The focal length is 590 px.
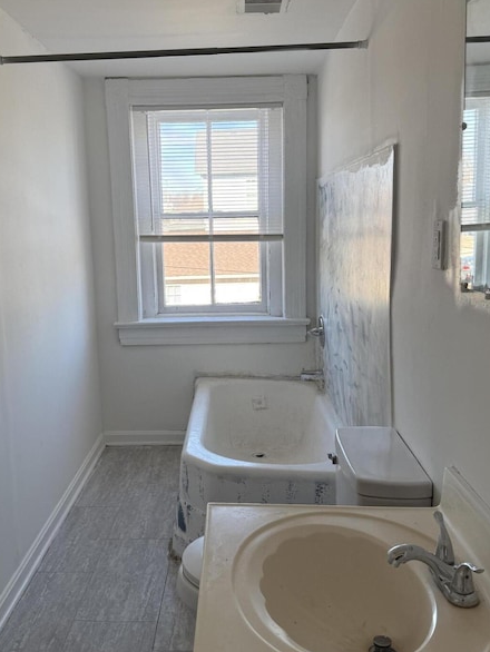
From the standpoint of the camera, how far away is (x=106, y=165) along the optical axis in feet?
11.6

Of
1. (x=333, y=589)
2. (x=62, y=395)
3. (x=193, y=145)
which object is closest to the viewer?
(x=333, y=589)

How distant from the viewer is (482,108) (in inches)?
46.3

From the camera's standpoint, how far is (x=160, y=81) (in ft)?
11.3

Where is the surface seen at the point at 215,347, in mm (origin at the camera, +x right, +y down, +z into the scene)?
(-189, 136, 3732)

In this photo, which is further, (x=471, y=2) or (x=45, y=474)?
(x=45, y=474)

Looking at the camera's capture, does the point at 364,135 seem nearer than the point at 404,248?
No

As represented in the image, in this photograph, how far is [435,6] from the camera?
1.44 metres

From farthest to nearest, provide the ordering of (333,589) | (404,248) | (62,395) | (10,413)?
(62,395)
(10,413)
(404,248)
(333,589)

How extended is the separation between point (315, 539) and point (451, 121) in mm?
977

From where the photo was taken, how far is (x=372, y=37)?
2.10 meters

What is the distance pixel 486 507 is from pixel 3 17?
95.5 inches

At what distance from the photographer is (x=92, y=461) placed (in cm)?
347

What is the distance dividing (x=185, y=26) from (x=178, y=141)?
3.40 feet

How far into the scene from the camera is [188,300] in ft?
12.4

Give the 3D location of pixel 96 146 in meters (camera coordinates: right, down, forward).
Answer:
(-0.90, -1.08, 3.51)

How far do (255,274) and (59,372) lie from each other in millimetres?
1421

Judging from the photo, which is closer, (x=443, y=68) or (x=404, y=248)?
(x=443, y=68)

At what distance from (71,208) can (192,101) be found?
987 mm

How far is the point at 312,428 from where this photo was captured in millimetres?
3301

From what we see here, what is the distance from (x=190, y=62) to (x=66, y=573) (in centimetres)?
260

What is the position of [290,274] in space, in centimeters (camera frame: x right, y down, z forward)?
(27, -32, 366)

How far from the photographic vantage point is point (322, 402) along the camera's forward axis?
326 centimetres
